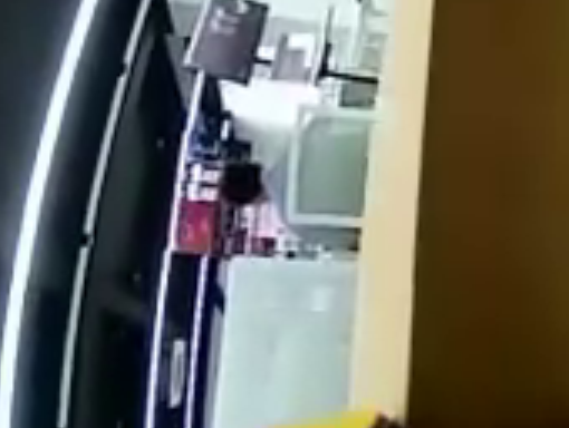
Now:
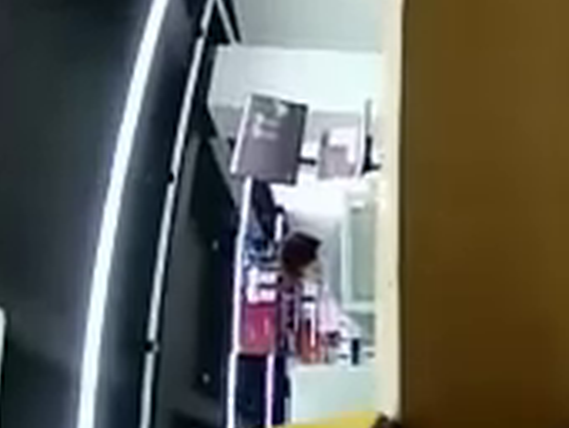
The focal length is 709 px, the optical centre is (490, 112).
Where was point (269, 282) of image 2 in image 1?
[211, 181]
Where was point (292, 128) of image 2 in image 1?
[251, 28]
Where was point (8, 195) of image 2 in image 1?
out of view
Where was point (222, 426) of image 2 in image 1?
[150, 327]
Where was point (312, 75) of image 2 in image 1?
out of view
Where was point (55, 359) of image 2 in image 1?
out of view
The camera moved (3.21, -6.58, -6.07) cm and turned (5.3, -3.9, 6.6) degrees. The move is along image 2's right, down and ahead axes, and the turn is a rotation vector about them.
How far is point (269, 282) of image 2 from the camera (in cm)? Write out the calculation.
Match in image 1: (211, 181)
Lens distortion: too large to triangulate
Depth ≈ 350.6 cm
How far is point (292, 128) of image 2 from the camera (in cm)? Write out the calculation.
Match in image 1: (251, 28)
Lens distortion: too large to triangulate
Depth ≈ 387.2 cm
